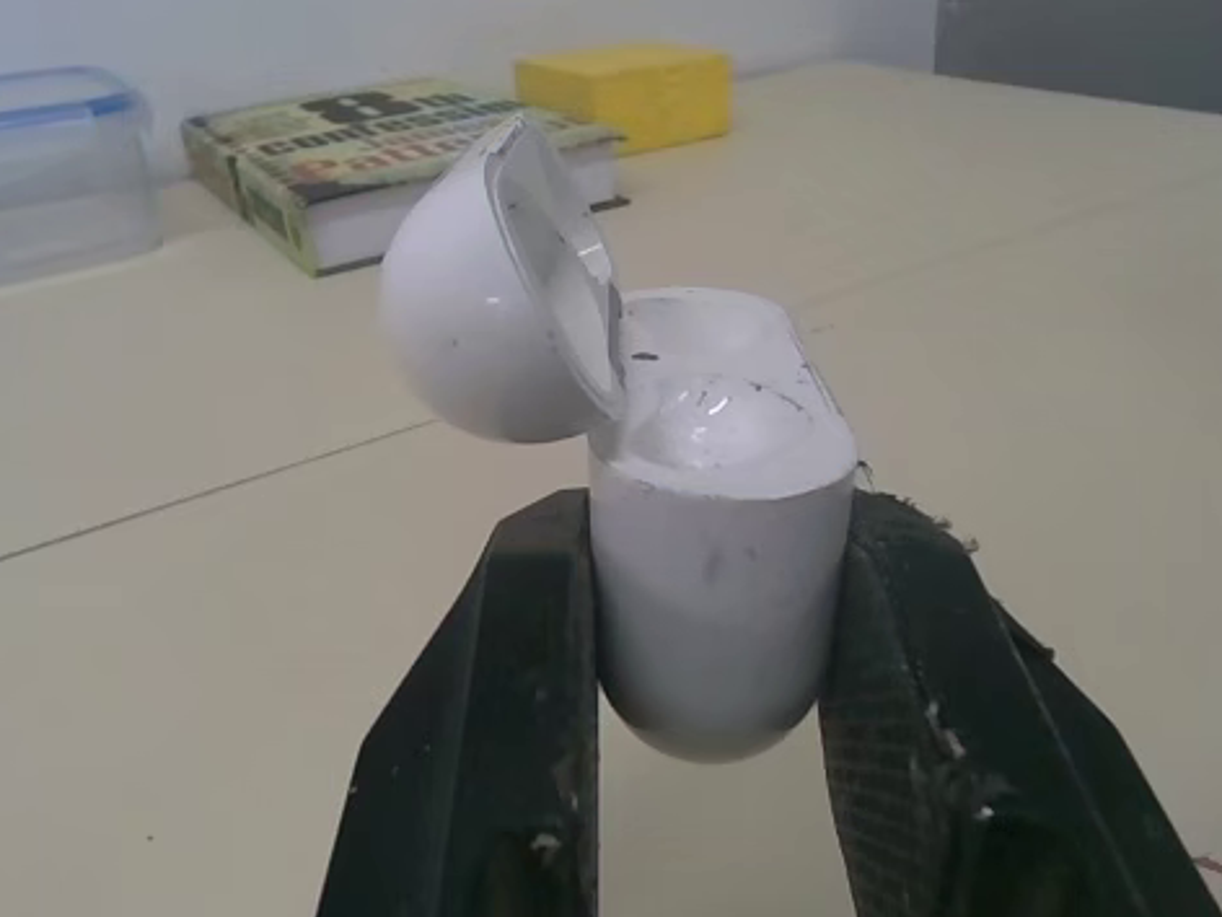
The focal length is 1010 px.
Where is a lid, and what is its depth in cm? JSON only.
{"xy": [500, 296], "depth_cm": 6.8}
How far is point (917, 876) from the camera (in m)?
0.065
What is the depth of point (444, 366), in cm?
7.1
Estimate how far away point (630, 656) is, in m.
0.080
